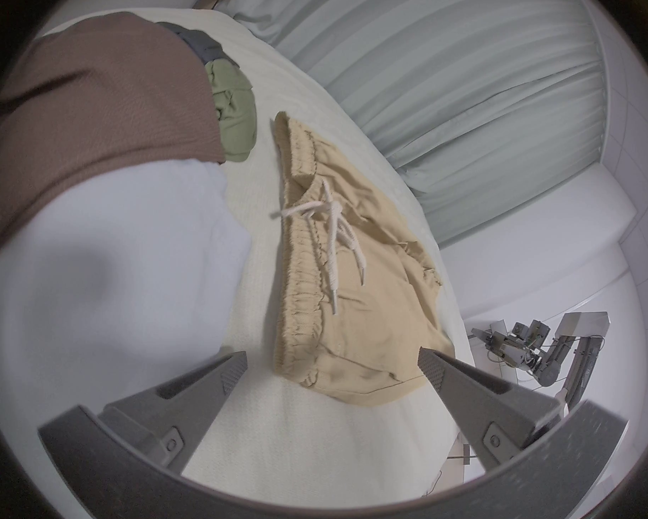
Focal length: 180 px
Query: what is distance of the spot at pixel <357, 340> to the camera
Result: Roughly 152mm.
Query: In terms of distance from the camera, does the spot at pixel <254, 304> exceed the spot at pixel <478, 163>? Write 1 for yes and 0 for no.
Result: 0
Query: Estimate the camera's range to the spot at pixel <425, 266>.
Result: Roughly 363mm.
